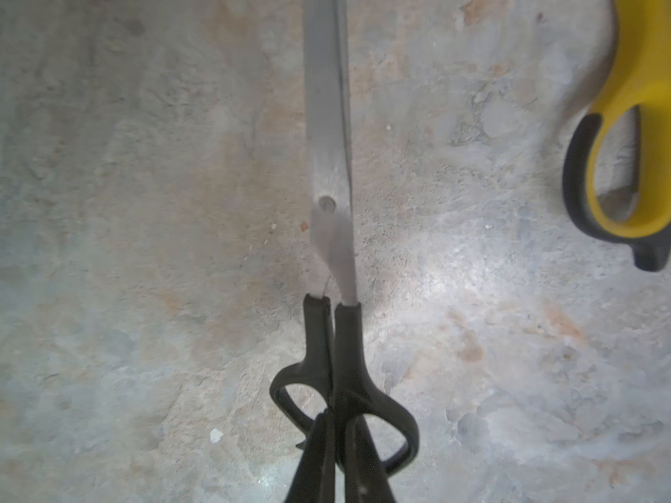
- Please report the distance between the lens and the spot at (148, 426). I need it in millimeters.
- 147 millimeters
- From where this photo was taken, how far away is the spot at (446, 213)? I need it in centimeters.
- 10.8 centimeters
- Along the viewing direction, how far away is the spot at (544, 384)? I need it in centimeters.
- 13.0 centimeters
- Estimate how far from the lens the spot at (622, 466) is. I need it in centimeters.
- 14.3 centimeters
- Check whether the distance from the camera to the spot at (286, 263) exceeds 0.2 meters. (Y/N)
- N
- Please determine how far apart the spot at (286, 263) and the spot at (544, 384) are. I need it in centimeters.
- 13.4 centimeters
